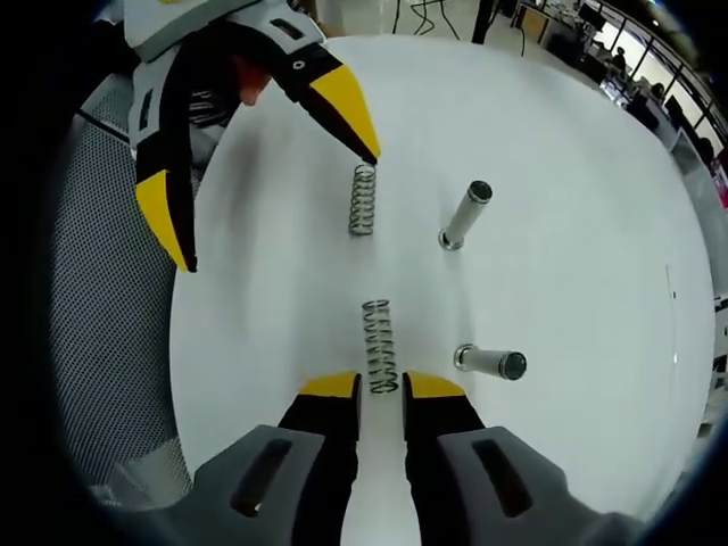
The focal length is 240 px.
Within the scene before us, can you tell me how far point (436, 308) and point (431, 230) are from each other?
51 millimetres

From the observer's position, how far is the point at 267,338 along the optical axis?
0.438 feet

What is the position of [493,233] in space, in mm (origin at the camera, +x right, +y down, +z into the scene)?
(82, -25, 150)

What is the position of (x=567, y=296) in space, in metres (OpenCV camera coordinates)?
(0.142, 0.019, 0.134)

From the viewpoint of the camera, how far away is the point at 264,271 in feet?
0.48

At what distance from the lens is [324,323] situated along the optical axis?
0.445 feet

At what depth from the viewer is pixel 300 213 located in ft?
0.52

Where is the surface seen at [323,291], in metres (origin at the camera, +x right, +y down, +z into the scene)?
(-0.029, 0.012, 0.141)

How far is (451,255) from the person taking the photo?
0.479ft

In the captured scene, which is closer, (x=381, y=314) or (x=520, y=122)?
(x=381, y=314)

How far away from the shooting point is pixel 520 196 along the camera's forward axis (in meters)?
0.16

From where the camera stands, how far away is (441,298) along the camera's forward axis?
0.453ft

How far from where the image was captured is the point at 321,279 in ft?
0.47

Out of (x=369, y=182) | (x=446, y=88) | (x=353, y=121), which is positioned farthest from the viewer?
(x=446, y=88)

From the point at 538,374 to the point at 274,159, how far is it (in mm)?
256

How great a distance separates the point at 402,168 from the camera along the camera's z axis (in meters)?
0.17

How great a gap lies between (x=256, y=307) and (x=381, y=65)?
1.017 ft

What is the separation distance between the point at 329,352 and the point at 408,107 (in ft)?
0.72

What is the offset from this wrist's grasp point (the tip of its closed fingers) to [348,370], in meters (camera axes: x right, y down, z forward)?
(-0.017, -0.006, 0.002)

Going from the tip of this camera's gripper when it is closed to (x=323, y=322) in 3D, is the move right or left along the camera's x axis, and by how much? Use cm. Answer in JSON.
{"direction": "left", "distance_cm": 3.2}

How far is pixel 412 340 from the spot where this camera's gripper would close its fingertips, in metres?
0.03

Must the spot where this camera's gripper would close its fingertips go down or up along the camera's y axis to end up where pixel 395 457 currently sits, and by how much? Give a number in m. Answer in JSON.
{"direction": "down", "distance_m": 0.047}

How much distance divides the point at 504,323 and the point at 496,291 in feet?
0.07

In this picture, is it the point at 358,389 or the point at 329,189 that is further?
the point at 329,189

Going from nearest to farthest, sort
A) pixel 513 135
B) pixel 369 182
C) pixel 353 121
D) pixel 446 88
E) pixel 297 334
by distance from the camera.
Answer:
1. pixel 353 121
2. pixel 297 334
3. pixel 369 182
4. pixel 513 135
5. pixel 446 88

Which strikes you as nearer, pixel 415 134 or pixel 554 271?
pixel 554 271

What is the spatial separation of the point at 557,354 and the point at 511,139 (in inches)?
7.62
